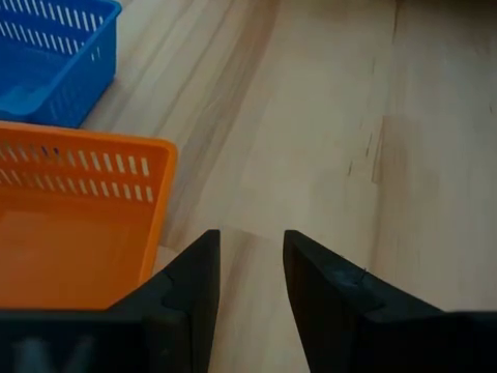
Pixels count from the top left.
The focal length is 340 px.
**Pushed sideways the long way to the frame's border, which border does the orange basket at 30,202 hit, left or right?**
right

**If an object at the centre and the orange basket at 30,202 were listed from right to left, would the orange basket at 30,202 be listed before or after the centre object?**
after

